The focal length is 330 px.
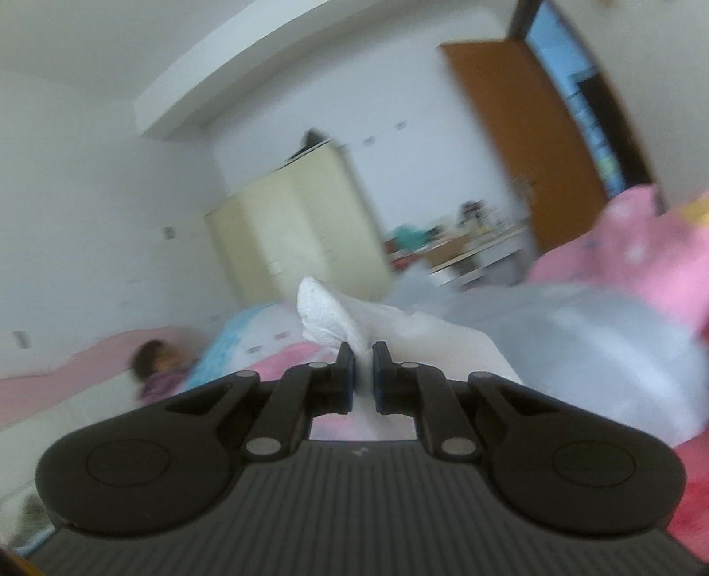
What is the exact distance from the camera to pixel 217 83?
5.769ft

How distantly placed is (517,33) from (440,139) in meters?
1.059

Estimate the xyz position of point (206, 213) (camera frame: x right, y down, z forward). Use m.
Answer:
(-1.140, -0.451, 2.183)

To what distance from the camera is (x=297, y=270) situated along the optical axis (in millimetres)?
2112

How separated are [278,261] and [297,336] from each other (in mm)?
1500

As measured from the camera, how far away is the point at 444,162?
2.152m

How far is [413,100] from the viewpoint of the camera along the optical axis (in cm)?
213.5

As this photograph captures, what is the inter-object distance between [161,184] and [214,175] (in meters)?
0.654

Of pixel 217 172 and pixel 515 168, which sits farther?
pixel 217 172

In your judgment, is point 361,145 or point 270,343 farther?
point 361,145

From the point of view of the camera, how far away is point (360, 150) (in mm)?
2262

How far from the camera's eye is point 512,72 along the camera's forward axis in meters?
1.795

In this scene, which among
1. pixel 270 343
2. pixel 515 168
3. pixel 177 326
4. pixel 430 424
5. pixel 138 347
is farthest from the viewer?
pixel 515 168

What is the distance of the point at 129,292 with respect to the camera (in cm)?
133.9

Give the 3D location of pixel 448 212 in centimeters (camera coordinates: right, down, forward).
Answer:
(58.5, -44.0, 220.3)

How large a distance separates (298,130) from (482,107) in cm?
136.7

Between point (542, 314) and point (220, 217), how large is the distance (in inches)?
89.83

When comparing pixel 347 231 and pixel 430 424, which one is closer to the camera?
pixel 430 424

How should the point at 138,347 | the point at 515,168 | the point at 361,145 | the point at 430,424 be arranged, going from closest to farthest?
the point at 430,424, the point at 138,347, the point at 515,168, the point at 361,145

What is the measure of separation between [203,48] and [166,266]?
56.70 inches

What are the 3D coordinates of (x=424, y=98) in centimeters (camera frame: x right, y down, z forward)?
(44.2, -128.3, 211.3)

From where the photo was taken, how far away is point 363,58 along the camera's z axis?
84.86 inches

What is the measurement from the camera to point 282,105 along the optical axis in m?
2.338
